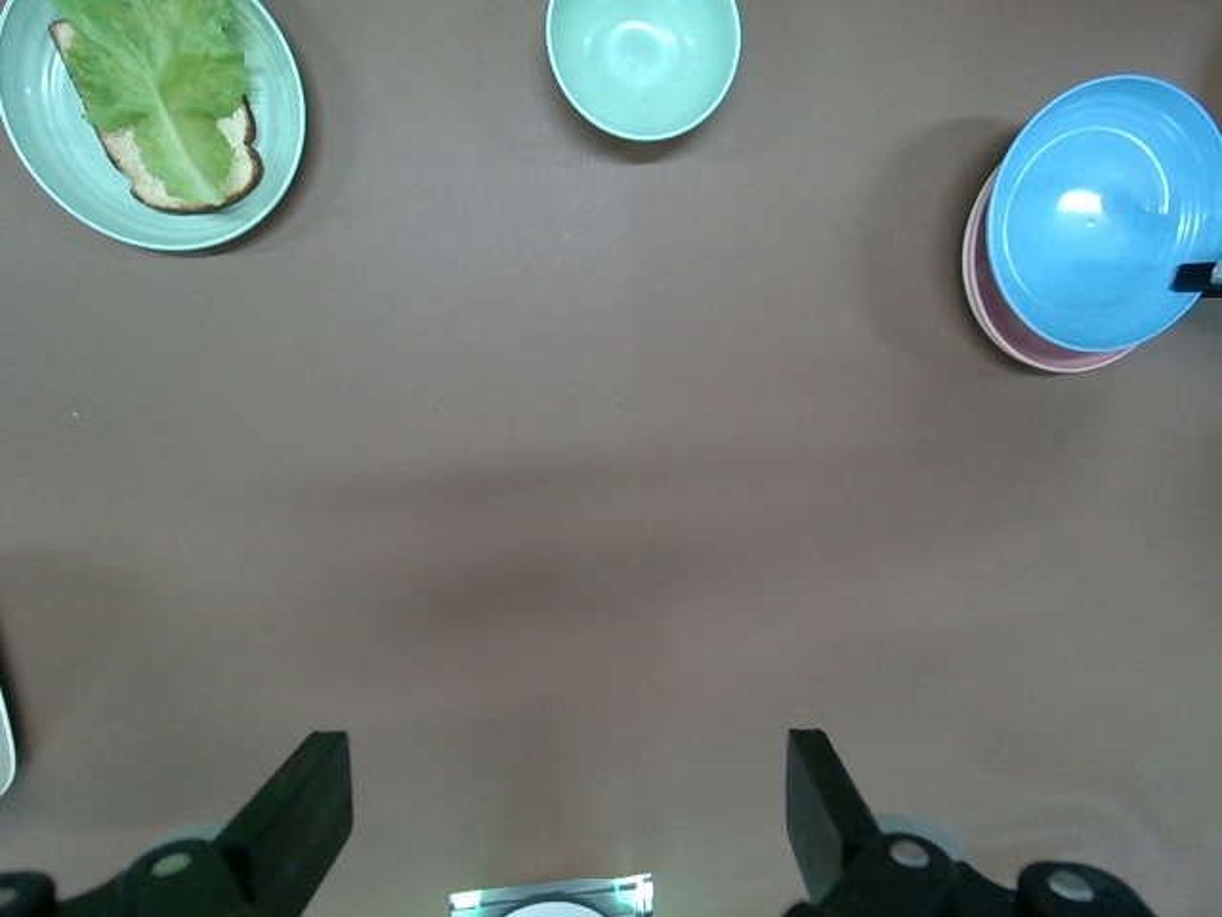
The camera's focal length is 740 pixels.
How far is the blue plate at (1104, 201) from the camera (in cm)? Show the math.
True size ≈ 21.1 cm
Edges: (1104, 79), (1104, 350)
Size in pixels = 350 - 79 = 271 px
Depth = focal length · true size / size in pixels = 740 · 21.1 / 271 = 57.6 cm
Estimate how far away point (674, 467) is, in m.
0.631
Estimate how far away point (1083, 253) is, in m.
0.621
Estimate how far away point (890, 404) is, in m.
0.640
